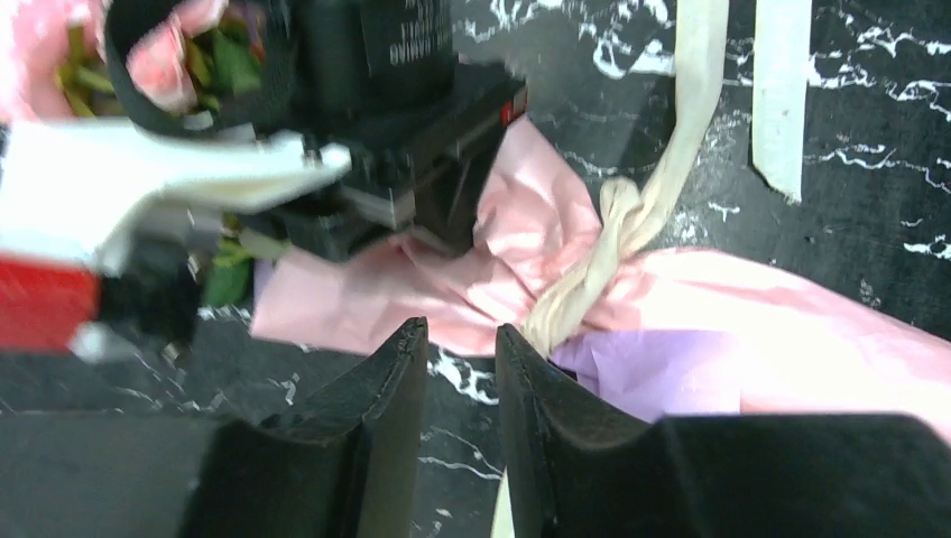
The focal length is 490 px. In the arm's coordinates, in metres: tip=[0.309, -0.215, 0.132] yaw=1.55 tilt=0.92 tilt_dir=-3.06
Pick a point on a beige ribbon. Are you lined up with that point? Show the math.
Beige ribbon: at (546, 330)
Going straight down, the gripper lands at: (480, 318)
Offset right in the picture ≈ 0.029 m
Offset up in the picture ≈ -0.003 m
Picture right, in the arm's axes = (cos(yaw), sin(yaw)) = (cos(1.55), sin(1.55)) = (0.021, 1.000)
Picture up, in the arm's axes = (-sin(yaw), cos(yaw)) = (-1.000, 0.021)
Move = offset right * picture right + offset up * picture up = 0.029 * (0.021, 1.000) + (-0.003) * (-1.000, 0.021) = (0.004, 0.029) m
Target = tip + move = (0.309, -0.215) + (0.004, 0.029) = (0.313, -0.186) m
Length of the move = sqrt(0.004^2 + 0.029^2) = 0.029 m
Lined up (within 0.02 m)? 0.029 >= 0.02, so no
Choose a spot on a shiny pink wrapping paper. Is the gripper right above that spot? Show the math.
Shiny pink wrapping paper: at (847, 361)
Going straight down, the gripper lands at: (480, 318)
Offset right in the picture ≈ 0.137 m
Offset up in the picture ≈ -0.013 m
Picture right, in the arm's axes = (cos(yaw), sin(yaw)) = (cos(1.55), sin(1.55)) = (0.021, 1.000)
Picture up, in the arm's axes = (-sin(yaw), cos(yaw)) = (-1.000, 0.021)
Move = offset right * picture right + offset up * picture up = 0.137 * (0.021, 1.000) + (-0.013) * (-1.000, 0.021) = (0.016, 0.137) m
Target = tip + move = (0.309, -0.215) + (0.016, 0.137) = (0.325, -0.078) m
Length of the move = sqrt(0.016^2 + 0.137^2) = 0.138 m
Lined up (within 0.02 m)? 0.138 >= 0.02, so no
